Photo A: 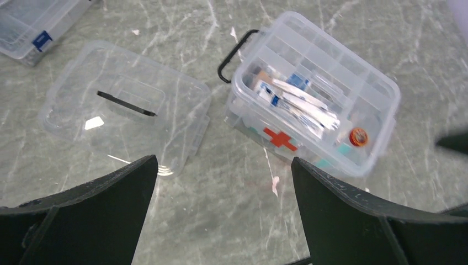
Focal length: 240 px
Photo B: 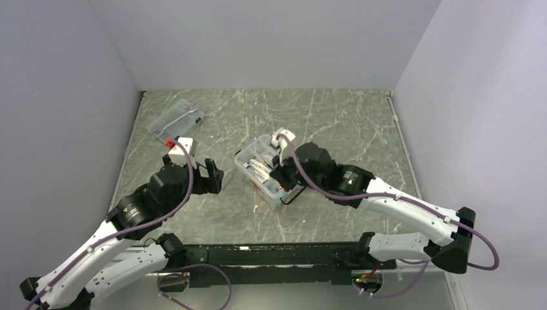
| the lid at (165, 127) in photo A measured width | 245 millimeters. |
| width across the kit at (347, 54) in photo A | 193 millimeters. |
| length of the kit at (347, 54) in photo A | 298 millimeters. |
